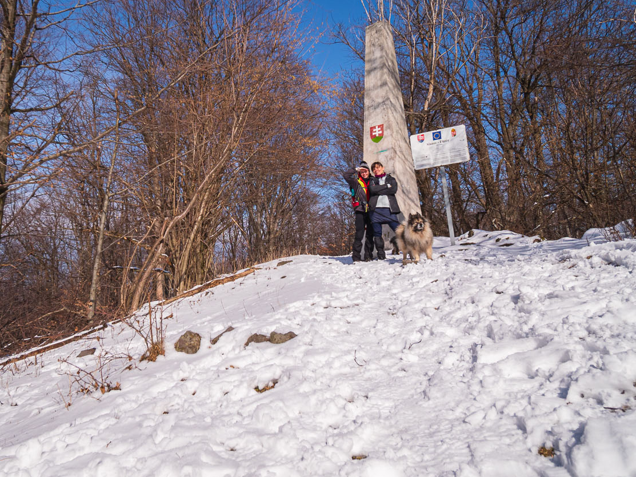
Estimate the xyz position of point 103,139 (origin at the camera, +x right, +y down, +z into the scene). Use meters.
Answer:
(-3.41, -1.57, 6.69)

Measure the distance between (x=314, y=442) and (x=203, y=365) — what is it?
147 cm

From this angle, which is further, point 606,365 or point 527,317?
point 527,317

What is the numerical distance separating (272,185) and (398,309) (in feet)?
42.8

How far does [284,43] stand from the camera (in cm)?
1089

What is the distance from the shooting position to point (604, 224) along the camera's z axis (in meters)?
9.73

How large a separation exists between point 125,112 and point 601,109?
1043 cm

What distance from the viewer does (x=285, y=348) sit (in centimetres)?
373

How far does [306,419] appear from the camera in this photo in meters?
2.68

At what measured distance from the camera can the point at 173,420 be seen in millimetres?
2715

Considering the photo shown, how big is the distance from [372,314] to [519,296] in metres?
1.20

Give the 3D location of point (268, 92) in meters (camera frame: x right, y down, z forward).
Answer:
(-1.10, -3.11, 9.57)

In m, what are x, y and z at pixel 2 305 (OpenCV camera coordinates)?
(-9.11, 1.96, 11.86)

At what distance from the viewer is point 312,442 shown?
245 centimetres

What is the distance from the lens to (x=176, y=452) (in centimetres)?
234

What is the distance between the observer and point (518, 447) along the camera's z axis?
227 centimetres

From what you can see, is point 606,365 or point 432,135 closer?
point 606,365

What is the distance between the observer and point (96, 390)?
3.48m

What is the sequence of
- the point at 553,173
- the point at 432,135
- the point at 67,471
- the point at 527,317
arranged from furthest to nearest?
1. the point at 553,173
2. the point at 432,135
3. the point at 527,317
4. the point at 67,471

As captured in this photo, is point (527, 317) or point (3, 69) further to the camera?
point (3, 69)

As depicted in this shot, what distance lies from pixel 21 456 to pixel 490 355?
2855mm

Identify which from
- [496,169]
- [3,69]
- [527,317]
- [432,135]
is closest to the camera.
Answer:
[527,317]

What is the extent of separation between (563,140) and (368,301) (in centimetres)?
779
